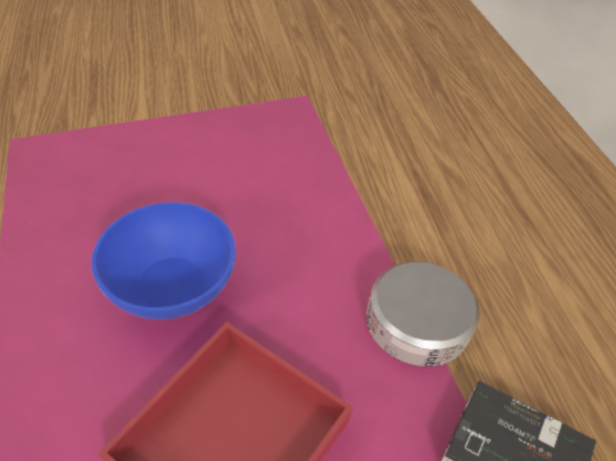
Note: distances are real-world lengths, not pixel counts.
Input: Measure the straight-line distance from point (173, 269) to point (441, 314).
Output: 23 centimeters
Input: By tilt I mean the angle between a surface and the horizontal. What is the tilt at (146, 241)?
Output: 48°
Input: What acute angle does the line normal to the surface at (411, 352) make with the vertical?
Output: 90°
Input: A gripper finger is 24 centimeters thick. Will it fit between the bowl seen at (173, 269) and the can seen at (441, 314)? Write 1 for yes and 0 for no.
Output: 0
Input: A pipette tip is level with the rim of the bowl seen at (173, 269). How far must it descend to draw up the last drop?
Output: 4 centimeters
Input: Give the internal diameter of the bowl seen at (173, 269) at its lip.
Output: 11 centimeters
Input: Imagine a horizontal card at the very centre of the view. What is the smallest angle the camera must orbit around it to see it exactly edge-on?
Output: 47°
